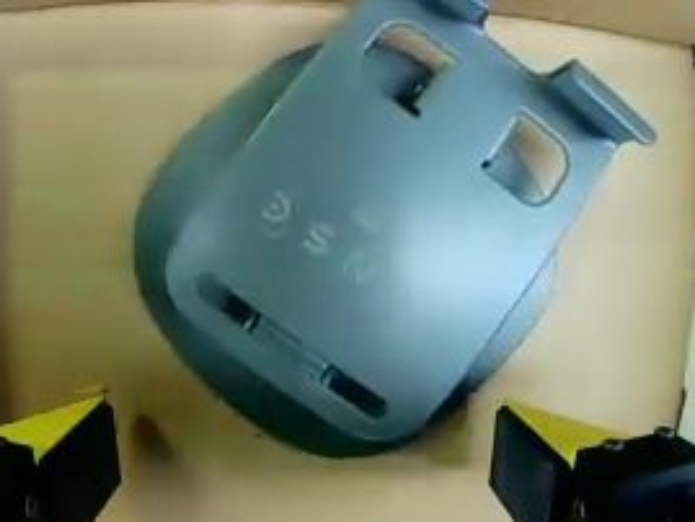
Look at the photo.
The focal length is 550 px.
With the gripper opened to 13 cm, will the grey metal phone stand fit between the fingers?
[A] No
[B] Yes
[B]
